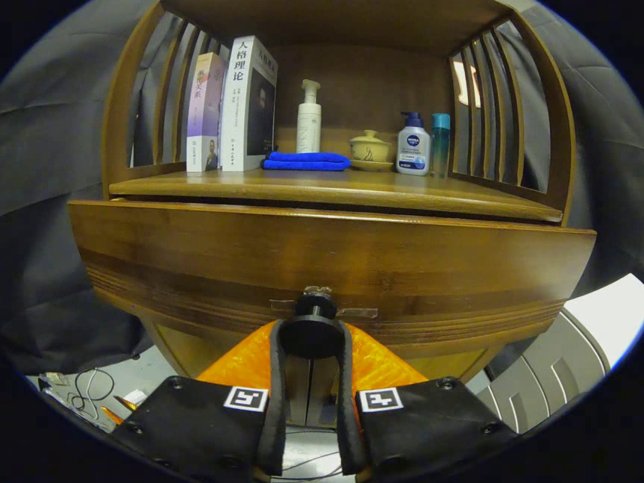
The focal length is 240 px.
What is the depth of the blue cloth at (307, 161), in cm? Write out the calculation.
Real size ≈ 13.4 cm
Opposite edges: (264, 160), (349, 162)
Size in pixels = √((349 − 264)² + (162 − 160)²) = 85 px
Depth = focal length × real size ÷ size in pixels = 240 × 13.4 ÷ 85 = 37.8 cm
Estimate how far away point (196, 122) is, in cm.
31.0
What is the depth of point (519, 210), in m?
0.165
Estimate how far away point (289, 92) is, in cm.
47.3
